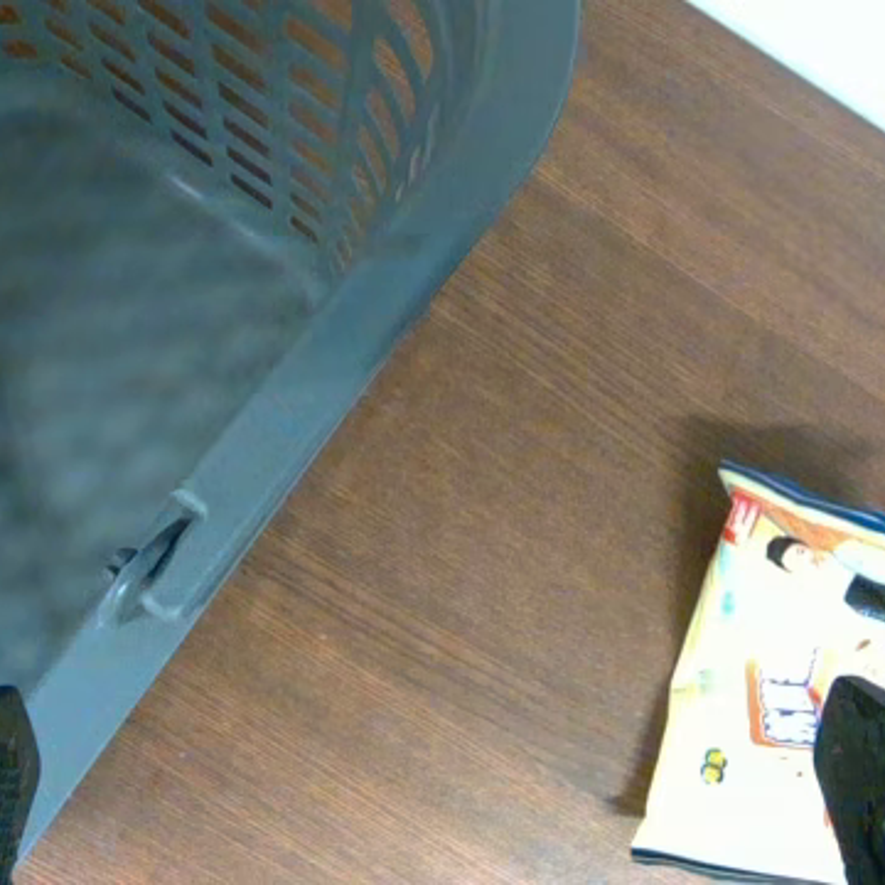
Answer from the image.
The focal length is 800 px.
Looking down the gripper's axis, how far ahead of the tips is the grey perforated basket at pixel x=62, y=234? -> 0.326 m
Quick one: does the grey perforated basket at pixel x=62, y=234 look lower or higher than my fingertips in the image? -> higher
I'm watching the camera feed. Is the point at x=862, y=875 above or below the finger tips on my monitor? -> below
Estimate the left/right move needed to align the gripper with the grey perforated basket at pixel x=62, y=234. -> left: 0.184 m
